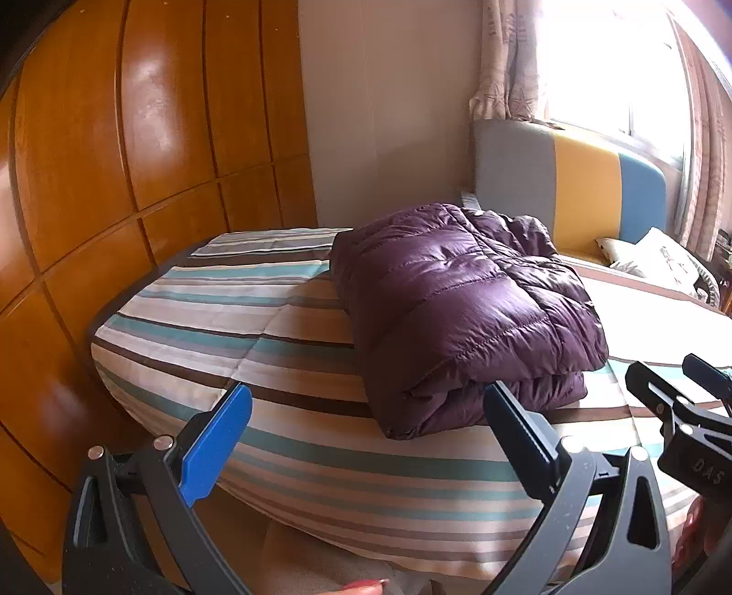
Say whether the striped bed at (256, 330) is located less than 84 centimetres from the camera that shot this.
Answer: Yes.
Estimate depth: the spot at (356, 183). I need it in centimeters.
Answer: About 157.2 centimetres.
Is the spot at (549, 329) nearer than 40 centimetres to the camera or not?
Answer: Yes.
